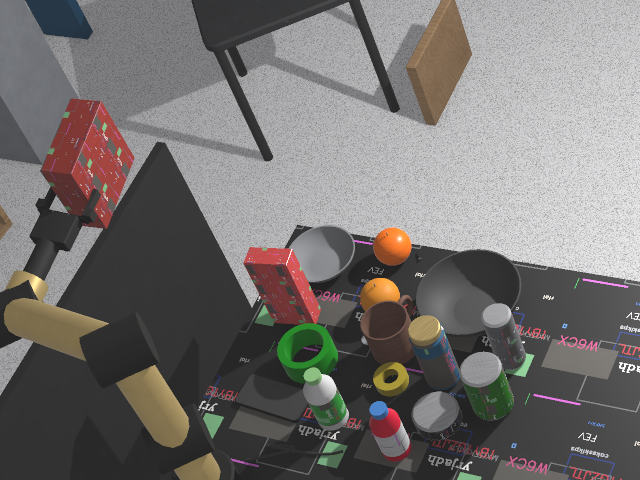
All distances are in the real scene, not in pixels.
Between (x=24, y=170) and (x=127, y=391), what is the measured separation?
243.6cm

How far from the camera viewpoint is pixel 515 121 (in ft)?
15.38

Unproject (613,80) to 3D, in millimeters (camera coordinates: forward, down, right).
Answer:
(4679, -430, 791)

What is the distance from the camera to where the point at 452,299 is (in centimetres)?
322.0

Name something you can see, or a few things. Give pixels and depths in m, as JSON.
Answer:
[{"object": "mug", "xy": [389, 330], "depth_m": 3.218}, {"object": "bottle", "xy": [389, 432], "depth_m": 2.967}]

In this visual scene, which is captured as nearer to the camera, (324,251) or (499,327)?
(499,327)

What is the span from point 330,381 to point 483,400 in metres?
0.28

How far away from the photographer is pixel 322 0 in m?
4.52

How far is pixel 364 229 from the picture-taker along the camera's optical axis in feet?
15.08

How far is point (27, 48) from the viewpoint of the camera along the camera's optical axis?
5.00 metres

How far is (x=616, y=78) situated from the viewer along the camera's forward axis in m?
4.68

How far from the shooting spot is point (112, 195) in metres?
3.29

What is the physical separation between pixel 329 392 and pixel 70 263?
1939mm

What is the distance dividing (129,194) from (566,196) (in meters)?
1.47

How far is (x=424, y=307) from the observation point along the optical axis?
10.454 feet

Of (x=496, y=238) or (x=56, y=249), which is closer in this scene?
(x=56, y=249)

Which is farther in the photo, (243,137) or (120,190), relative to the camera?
(243,137)

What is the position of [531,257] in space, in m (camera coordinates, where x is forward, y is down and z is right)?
(4.368, 0.044, 0.532)
